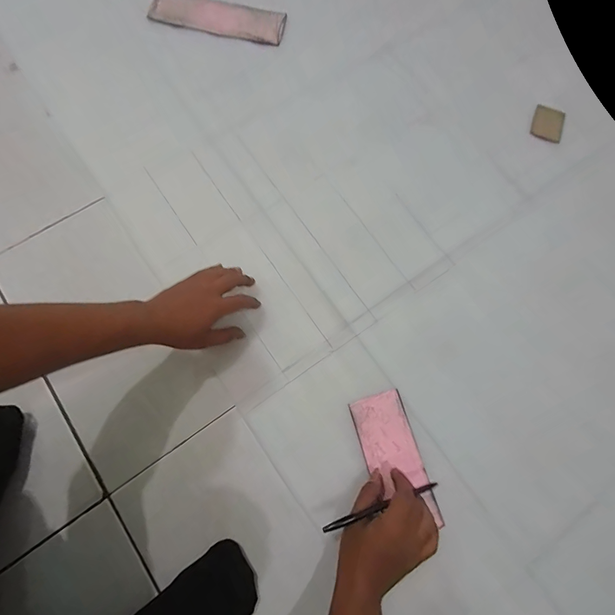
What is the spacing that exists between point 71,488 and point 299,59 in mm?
793

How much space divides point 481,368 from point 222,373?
0.534 m

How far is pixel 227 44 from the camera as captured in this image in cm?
66.1

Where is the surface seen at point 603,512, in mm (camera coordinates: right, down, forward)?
(394, 273, 465)

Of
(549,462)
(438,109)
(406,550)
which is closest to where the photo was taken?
(406,550)

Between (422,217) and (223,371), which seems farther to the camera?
(422,217)

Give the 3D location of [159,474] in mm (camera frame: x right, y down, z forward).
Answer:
(-201, 227, 475)

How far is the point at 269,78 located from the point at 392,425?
646 millimetres

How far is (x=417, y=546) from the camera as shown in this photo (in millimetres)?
405

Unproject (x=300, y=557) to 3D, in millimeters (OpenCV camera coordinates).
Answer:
(-9, 329, 459)

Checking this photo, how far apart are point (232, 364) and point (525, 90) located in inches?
29.23

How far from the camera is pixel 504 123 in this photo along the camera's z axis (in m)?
0.649

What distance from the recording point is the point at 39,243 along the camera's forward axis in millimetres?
558

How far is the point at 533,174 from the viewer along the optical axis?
2.056 ft

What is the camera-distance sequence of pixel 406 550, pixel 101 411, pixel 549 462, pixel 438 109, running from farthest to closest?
pixel 438 109
pixel 549 462
pixel 101 411
pixel 406 550

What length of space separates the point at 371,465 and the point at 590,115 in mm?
755

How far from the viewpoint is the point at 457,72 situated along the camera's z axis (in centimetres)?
65.9

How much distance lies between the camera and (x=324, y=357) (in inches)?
20.52

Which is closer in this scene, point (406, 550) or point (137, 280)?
point (406, 550)

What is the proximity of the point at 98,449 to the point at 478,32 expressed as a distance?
97.7 centimetres

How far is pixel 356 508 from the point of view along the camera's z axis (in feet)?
1.417

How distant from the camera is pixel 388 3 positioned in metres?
0.660

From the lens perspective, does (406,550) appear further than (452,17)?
No
